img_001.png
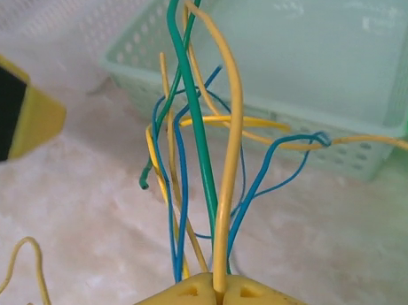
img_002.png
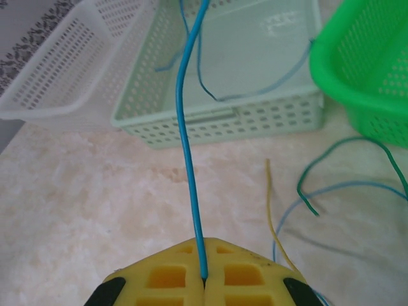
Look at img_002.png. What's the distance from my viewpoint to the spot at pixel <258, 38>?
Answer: about 41.2 cm
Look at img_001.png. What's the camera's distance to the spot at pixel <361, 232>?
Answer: about 26.5 cm
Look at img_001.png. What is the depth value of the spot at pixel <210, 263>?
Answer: about 27.0 cm
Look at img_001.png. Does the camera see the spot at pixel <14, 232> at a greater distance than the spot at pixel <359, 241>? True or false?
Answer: true
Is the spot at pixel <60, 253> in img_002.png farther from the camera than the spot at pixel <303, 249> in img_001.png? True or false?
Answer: true
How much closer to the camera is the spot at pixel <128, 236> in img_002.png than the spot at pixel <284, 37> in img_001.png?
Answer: 9.1 cm
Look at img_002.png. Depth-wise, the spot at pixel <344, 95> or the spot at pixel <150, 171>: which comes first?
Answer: the spot at pixel <344, 95>
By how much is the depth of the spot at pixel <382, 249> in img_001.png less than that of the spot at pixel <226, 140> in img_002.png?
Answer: 7.5 cm
